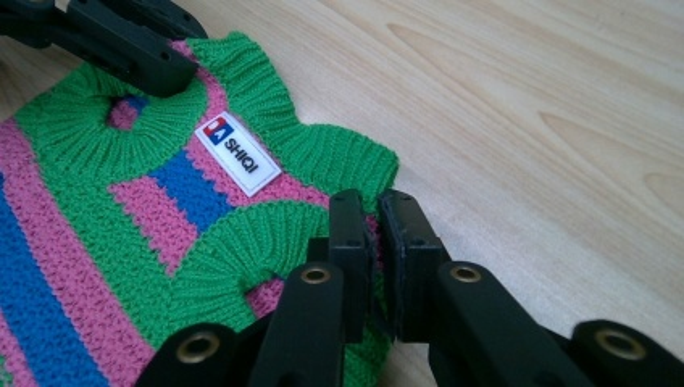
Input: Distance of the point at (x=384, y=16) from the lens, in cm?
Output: 16.4 cm
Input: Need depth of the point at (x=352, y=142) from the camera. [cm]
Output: 11.1 cm
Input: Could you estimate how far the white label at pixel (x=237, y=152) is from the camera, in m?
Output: 0.121 m
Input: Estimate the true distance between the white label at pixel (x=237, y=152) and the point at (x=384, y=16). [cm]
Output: 9.8 cm
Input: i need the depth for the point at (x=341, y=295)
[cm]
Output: 6.1 cm
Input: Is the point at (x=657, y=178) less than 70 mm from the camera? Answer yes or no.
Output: no
